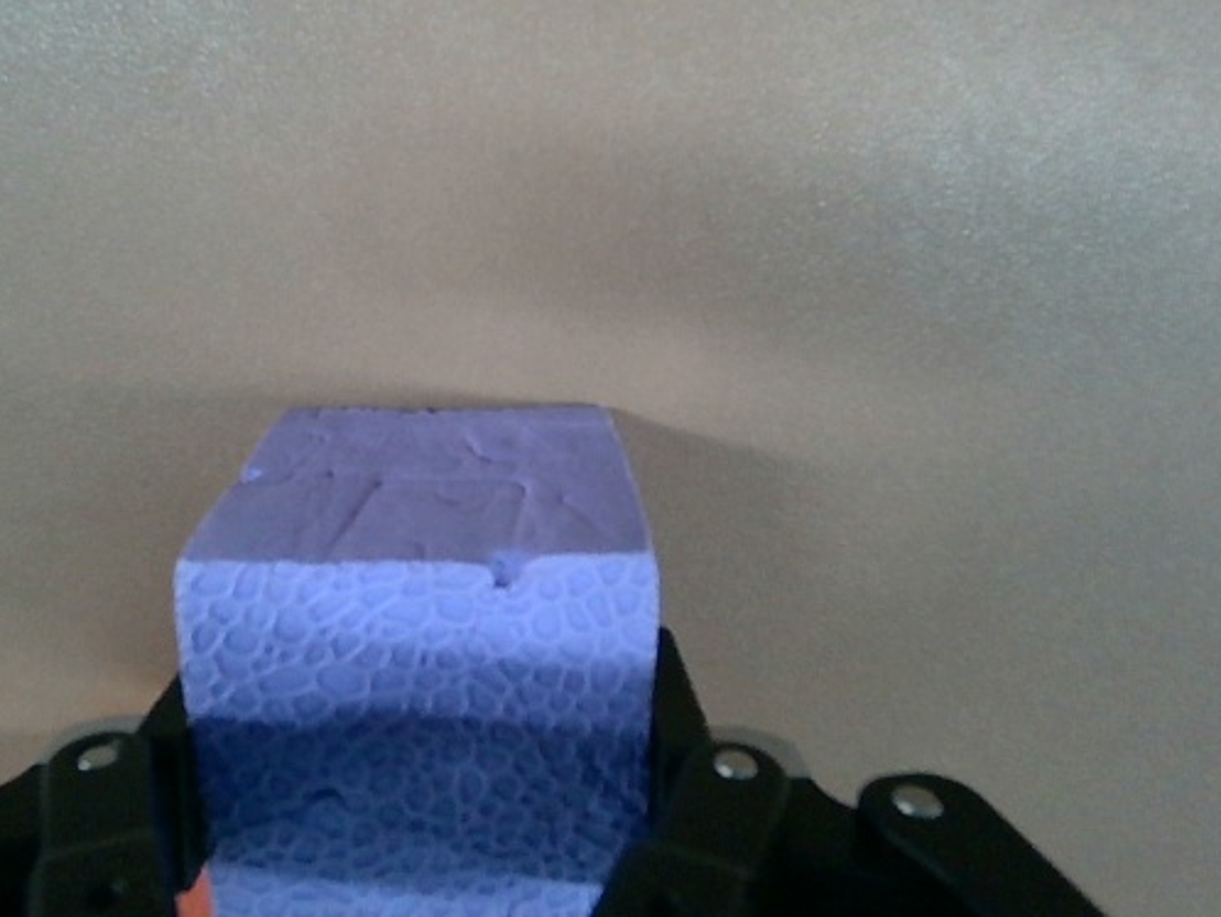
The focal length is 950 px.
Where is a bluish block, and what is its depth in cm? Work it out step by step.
Pixel: (420, 587)
Opposite edges: (182, 662), (653, 662)
Size in the image = 653 − 182 = 471 px
Actual size ≈ 5.9 cm
Distance = focal length × actual size / size in the image = 950 × 5.9 / 471 = 11.9 cm
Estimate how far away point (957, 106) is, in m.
0.16
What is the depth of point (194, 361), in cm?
17.0
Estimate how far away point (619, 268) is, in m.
0.16
